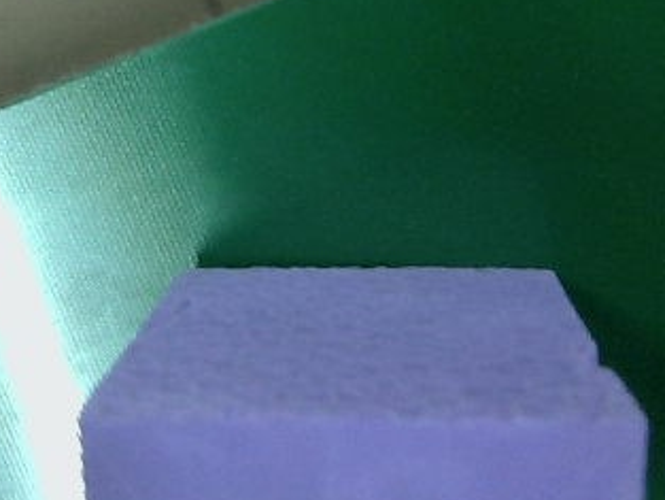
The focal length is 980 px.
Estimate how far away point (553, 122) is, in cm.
15.2
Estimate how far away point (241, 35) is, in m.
0.157
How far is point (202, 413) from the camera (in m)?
0.111
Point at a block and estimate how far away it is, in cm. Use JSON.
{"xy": [340, 458], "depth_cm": 11.0}
